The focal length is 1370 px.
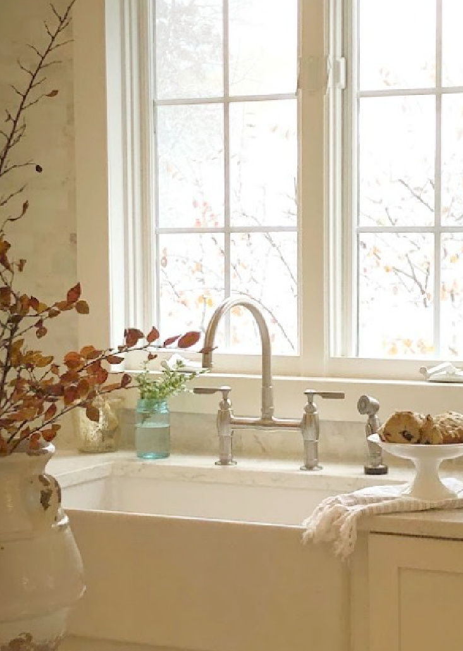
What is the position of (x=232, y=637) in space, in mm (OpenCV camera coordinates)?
(2, 647, 2834)

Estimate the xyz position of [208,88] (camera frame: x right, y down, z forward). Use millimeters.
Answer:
(-62, -630, 3668)

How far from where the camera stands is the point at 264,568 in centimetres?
281

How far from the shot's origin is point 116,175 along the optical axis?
12.1 ft

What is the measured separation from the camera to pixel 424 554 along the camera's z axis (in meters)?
2.66

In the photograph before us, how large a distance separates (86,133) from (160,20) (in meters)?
0.38

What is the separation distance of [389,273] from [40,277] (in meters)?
0.96

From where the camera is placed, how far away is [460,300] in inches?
134

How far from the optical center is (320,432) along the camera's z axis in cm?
345

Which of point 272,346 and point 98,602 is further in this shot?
point 272,346

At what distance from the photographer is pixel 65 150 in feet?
12.1

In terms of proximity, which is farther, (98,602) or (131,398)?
(131,398)

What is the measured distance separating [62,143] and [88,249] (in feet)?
0.98

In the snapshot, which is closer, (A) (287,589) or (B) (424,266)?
(A) (287,589)

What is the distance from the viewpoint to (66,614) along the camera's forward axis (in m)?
1.51

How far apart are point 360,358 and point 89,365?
2.03 meters

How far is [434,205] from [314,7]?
58 cm

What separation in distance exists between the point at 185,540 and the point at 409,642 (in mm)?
520

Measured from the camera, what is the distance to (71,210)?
3.70m

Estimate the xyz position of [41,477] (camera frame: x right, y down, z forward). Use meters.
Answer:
(-0.21, 0.17, 1.51)

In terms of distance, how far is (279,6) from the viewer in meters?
3.57
